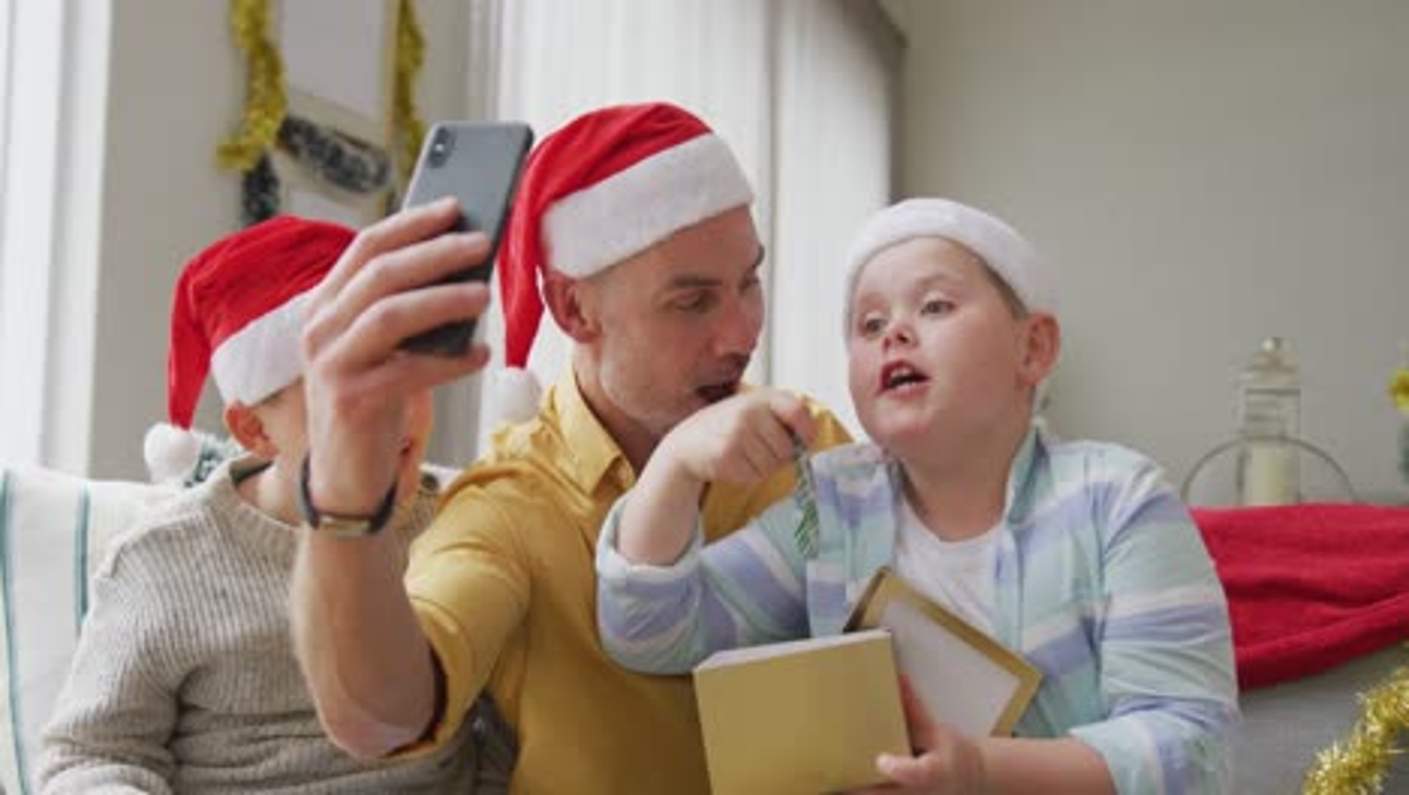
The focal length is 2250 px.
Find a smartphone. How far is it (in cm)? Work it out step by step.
Position in the image: (477, 194)
Opposite edges: (441, 353), (483, 121)
Span in pixels = √((483 − 441)² + (353 − 121)²) = 236 px
Actual span ≈ 15.3 cm
Distance = focal length × actual span ÷ span in pixels = 2250 × 15.3 ÷ 236 = 145.9 cm
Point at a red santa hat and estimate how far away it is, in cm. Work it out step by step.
Position in the image: (603, 212)
Opposite edges: (492, 414), (690, 115)
Span in pixels = √((690 − 492)² + (414 − 115)²) = 359 px
Actual span ≈ 31.6 cm
Distance = focal length × actual span ÷ span in pixels = 2250 × 31.6 ÷ 359 = 198.1 cm
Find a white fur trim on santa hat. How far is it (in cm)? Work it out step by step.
Position in the image: (964, 233)
Opposite edges: (862, 227), (1052, 269)
Span in pixels = √((1052 − 862)² + (269 − 227)²) = 195 px
Actual span ≈ 16.2 cm
Distance = focal length × actual span ÷ span in pixels = 2250 × 16.2 ÷ 195 = 186.9 cm
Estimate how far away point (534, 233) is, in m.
2.000
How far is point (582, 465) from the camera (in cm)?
193.4
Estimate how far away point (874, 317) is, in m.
1.856
